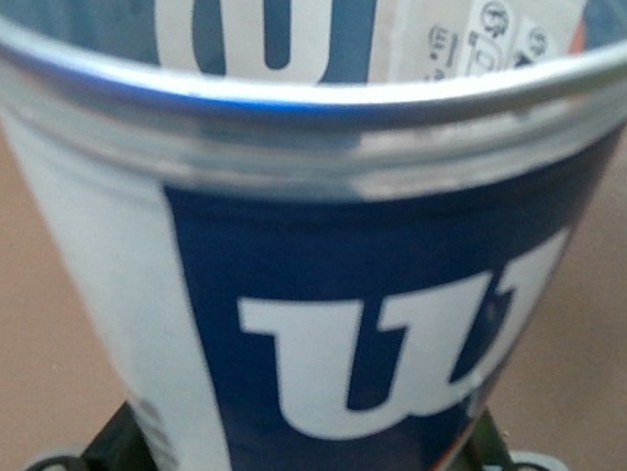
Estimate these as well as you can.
distance camera the spot at column 122, row 271
Answer in a sentence.
The photo places the spot at column 122, row 271 at a depth of 69 mm.
what is distance of the spot at column 475, row 462 to the camera
Answer in a sentence.
Relative to the camera, the spot at column 475, row 462 sits at a depth of 125 mm.
Which object, the spot at column 489, row 350 or the spot at column 398, row 122, has more distance to the camera? Answer in a sentence.
Between the spot at column 489, row 350 and the spot at column 398, row 122, the greater distance from the camera belongs to the spot at column 489, row 350.
What depth would a depth sensor at the camera report for the spot at column 178, row 333? Answer in a sentence.
From where the picture was taken, the spot at column 178, row 333 is about 73 mm away.
If you stretched a string from the spot at column 398, row 122 straight to the spot at column 122, row 271, how long would it be? Reply in plain English.
Straight-line distance, the spot at column 398, row 122 to the spot at column 122, row 271: 37 mm.
How far off is the spot at column 427, row 239 from whoever took this picture? Answer in a sentence.
In camera coordinates, the spot at column 427, row 239 has a depth of 61 mm.
Estimate the camera's range to the spot at column 478, row 300. Answer in a sentence.
The range from the camera to the spot at column 478, row 300 is 71 mm.
Estimate how far the spot at column 489, row 350 lies from the spot at column 475, row 462 in the physical scene. Answer in a sentence.
The spot at column 489, row 350 lies at a distance from the spot at column 475, row 462 of about 54 mm.
